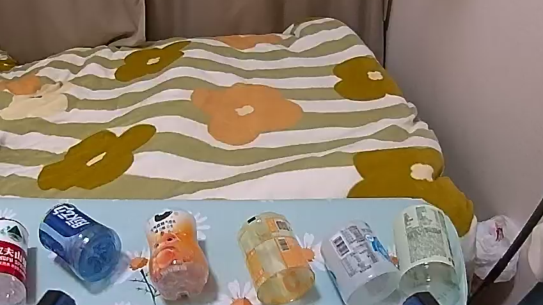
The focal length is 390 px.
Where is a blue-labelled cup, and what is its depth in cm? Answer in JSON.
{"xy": [79, 241], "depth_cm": 39.4}
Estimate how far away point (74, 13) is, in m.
1.43
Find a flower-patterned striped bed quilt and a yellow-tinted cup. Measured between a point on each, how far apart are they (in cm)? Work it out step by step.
Flower-patterned striped bed quilt: pixel (171, 121), depth ≈ 94.4 cm
Yellow-tinted cup: pixel (276, 259), depth ≈ 36.8 cm
Difference across the image ≈ 29.9 cm
Depth difference = 94.4 − 36.8 = 57.6 cm
Distance = √(difference across the image² + depth difference²) = √(29.9² + 57.6²) = 64.9 cm
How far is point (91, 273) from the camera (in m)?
0.41
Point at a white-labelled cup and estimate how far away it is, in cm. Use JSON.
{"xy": [362, 263], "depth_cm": 35.4}
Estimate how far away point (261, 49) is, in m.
1.34
